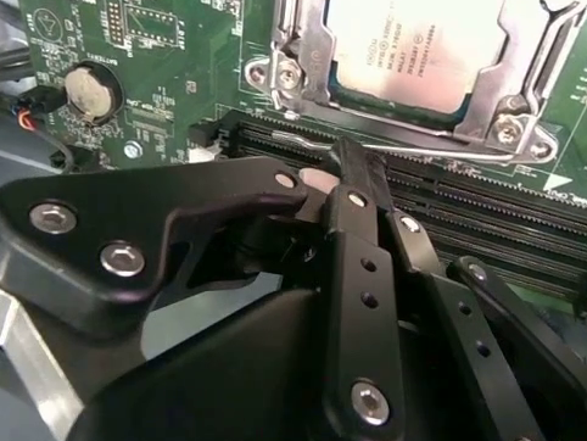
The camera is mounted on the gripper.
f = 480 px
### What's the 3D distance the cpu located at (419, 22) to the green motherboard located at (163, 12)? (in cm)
~8.7 centimetres

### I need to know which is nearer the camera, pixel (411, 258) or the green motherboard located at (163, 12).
pixel (411, 258)

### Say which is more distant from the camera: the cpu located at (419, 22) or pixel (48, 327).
the cpu located at (419, 22)

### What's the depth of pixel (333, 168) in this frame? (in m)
~0.142 metres

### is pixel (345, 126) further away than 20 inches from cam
no

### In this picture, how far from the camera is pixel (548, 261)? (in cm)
~16.4 centimetres

